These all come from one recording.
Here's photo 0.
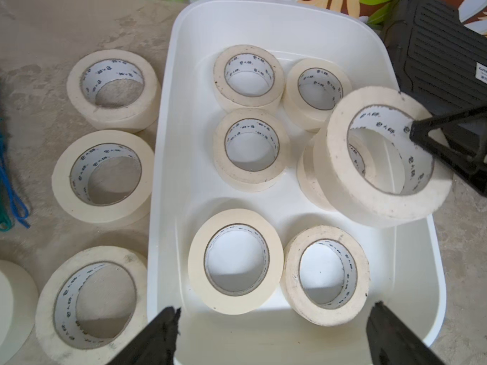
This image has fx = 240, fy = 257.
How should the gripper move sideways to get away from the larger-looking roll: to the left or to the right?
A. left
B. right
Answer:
A
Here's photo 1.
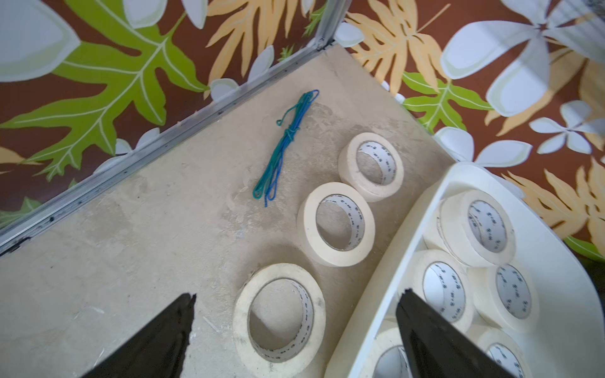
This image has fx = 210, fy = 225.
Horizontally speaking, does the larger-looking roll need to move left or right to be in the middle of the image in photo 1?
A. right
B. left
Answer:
B
